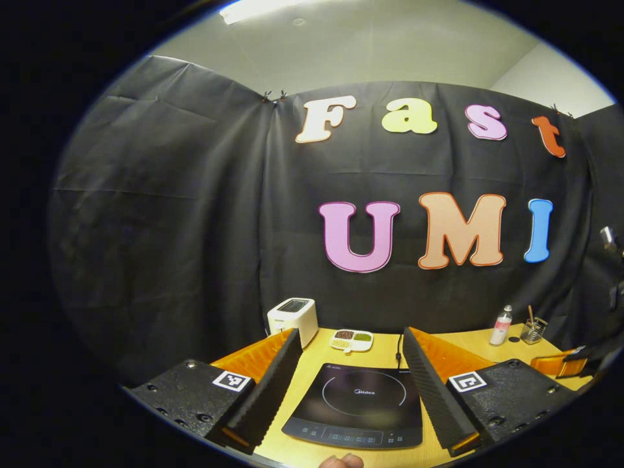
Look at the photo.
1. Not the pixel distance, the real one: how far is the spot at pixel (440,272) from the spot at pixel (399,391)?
about 49.6 cm
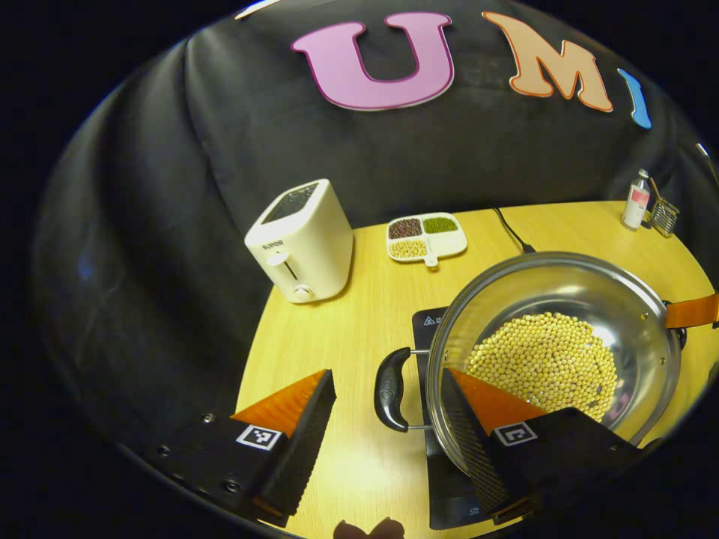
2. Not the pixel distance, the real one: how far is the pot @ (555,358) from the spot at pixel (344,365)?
about 25.4 cm
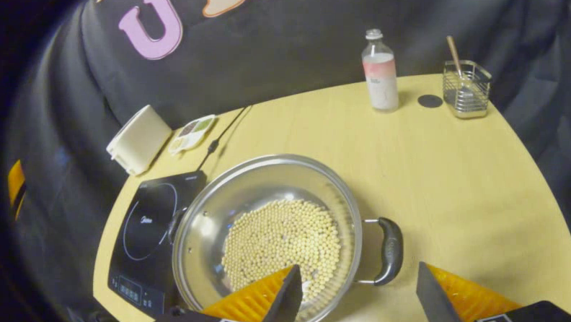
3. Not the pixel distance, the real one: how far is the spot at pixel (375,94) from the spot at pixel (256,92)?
about 35.9 cm
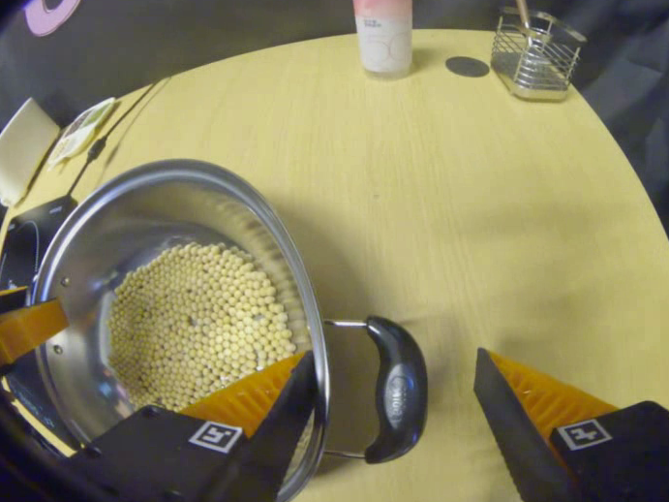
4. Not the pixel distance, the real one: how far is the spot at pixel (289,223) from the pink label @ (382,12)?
about 24.4 cm
